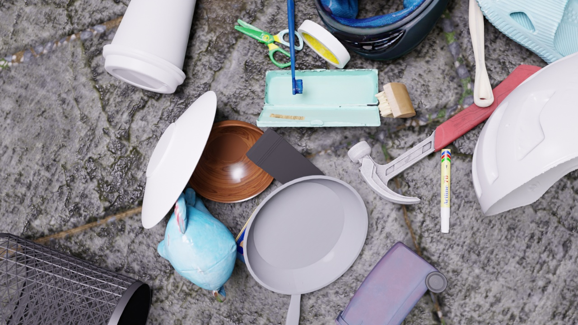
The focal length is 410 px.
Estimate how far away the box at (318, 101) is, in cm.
66.1
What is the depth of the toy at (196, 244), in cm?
62.9
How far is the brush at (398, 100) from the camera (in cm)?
63.2
